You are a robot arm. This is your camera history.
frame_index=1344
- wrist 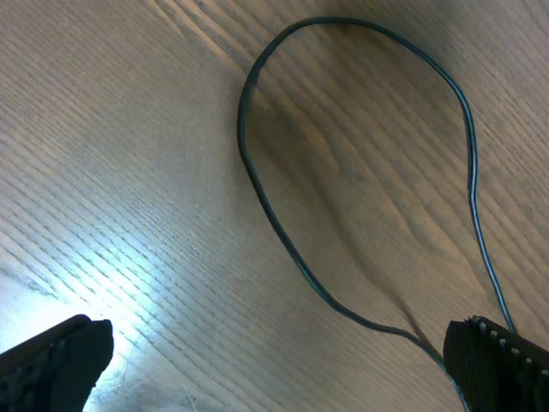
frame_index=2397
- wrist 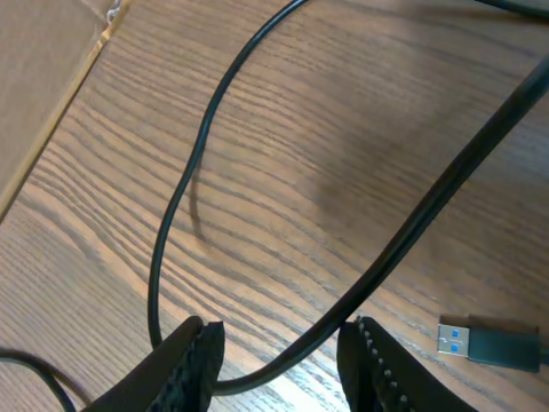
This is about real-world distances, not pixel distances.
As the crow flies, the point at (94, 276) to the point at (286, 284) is 11.8 cm.
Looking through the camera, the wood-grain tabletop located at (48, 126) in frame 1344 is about 23.3 cm away.
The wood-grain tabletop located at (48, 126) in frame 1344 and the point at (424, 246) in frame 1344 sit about 27.1 cm from each other.
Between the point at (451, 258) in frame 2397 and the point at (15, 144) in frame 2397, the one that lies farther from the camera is the point at (15, 144) in frame 2397.
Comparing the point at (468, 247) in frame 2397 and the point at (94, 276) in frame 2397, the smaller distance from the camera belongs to the point at (468, 247) in frame 2397.
